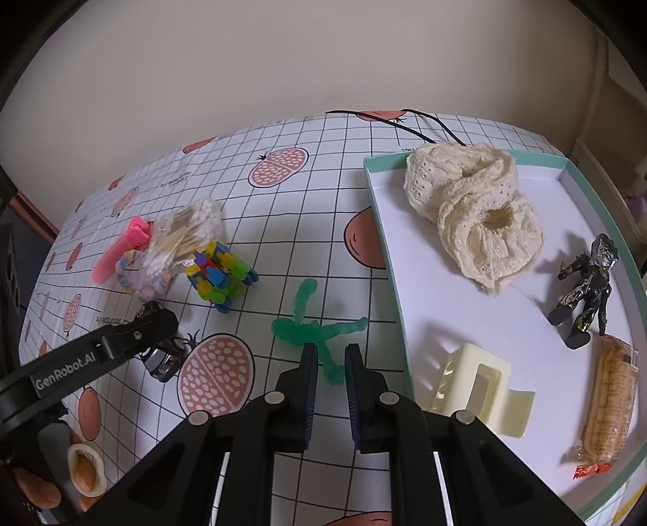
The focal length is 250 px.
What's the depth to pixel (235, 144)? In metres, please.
0.288
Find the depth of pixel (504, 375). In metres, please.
0.091
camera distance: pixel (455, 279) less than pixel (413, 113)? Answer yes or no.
yes
